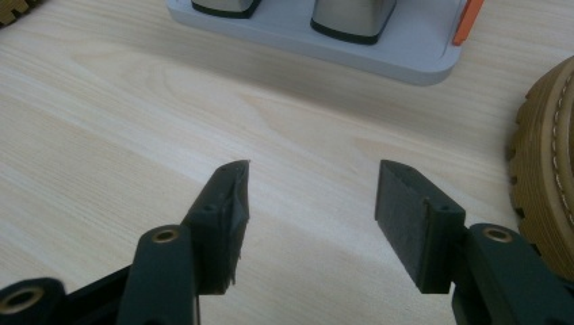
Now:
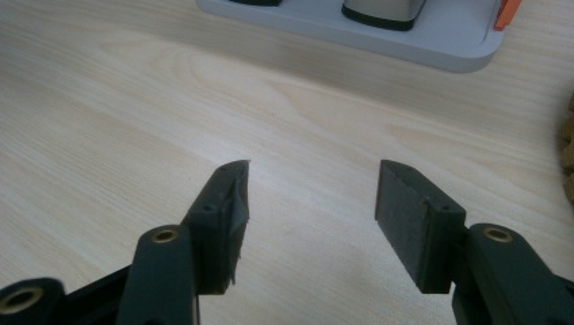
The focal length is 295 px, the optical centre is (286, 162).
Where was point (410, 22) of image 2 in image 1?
[375, 37]
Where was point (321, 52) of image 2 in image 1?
[291, 64]
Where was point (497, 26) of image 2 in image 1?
[455, 41]
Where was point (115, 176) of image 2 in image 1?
[91, 191]
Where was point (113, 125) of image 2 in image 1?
[87, 139]
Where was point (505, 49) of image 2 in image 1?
[464, 62]
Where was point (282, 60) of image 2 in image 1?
[253, 72]
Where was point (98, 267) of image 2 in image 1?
[74, 282]
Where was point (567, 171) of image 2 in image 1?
[513, 180]
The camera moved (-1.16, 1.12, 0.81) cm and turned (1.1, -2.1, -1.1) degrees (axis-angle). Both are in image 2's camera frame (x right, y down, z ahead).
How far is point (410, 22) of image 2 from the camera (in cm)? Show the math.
Same point in image 1: (375, 37)
Lens distortion: small
Corrected for the turn = (375, 37) rotated by (-1.1, 2.1, 1.1) degrees = (389, 44)
Shift in y = 44 - 22 = 22 px
Pixels from centre = 44 - 162 = -118 px
Depth = (focal length · move down - pixels from centre · move ahead) / shift = (295 · 1.12 - (-118) · 0.81) / 22 = (330.4 - (-95.58)) / 22 = 425.98 / 22 = 19.4 cm
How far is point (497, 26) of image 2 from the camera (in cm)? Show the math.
Same point in image 1: (455, 41)
Lens distortion: small
Corrected for the turn = (455, 41) rotated by (-1.1, 2.1, 1.1) degrees = (471, 48)
Shift in x = 471 - 497 = -26 px
Pixels from centre = 471 - 286 = 185 px
Depth = (focal length · move right - pixels from centre · move ahead) / shift = (295 · (-1.16) - 185 · 0.81) / (-26) = (-342.2 - 149.85) / (-26) = -492.05 / (-26) = 18.9 cm
